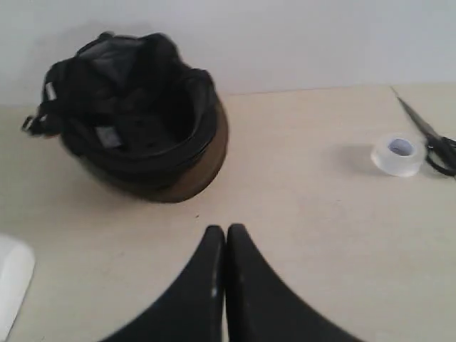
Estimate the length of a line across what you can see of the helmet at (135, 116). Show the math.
Real size ≈ 23.0 cm
Edge pixels: (98, 177), (177, 51)
Apparent size = √((177 - 98)² + (177 - 51)²) = 149 px
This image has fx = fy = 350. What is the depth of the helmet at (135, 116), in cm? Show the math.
Distance = focal length × real size / apparent size = 350 × 23.0 / 149 = 54.0 cm
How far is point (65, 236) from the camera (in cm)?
49.3
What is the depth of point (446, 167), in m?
0.56
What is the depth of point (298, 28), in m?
0.63
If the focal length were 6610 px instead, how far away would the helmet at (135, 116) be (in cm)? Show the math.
Distance = focal length × real size / apparent size = 6610 × 23.0 / 149 = 1020.3 cm
